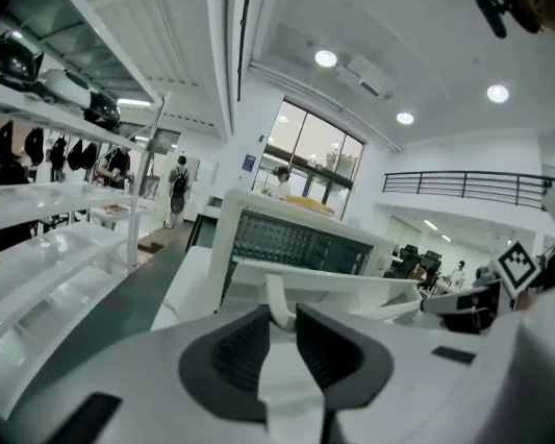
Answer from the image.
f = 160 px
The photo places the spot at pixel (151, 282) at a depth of 122 cm.
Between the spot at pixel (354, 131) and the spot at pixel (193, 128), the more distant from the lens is the spot at pixel (354, 131).
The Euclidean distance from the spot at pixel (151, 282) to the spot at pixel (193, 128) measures 414 cm.
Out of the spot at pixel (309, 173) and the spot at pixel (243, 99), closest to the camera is the spot at pixel (243, 99).
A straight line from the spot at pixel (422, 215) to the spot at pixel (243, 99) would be 667 cm long.
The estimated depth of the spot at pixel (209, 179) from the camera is 390 cm.
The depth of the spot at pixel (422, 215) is 401 cm.
